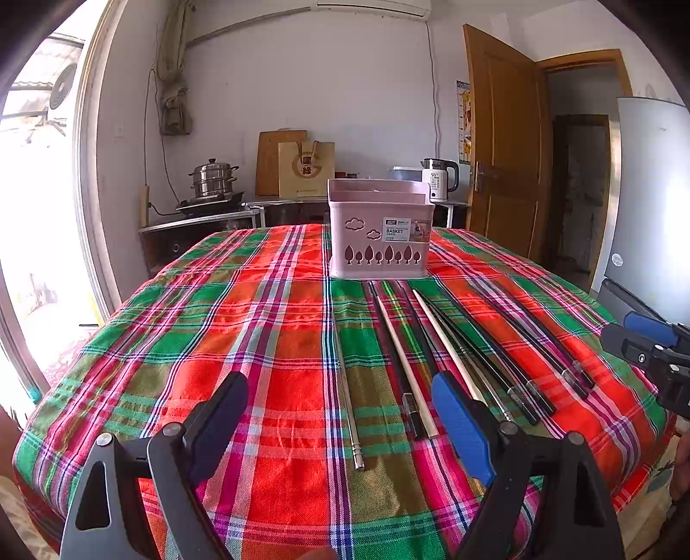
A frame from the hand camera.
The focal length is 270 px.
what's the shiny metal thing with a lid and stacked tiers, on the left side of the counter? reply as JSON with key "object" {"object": "steamer pot"}
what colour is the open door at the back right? brown
The kettle at x=440, y=183 and the plaid tablecloth at x=224, y=328: which is further from the camera? the kettle
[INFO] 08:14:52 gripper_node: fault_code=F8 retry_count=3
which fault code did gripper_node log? F8
What's the depth to the pink utensil basket at x=380, y=231? 34.6 centimetres
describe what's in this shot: A gripper camera view of a table with a plaid cloth, a pink plastic basket and a row of chopsticks and pens or similar thin sticks, with a kitchen counter, a door and a white wall behind.
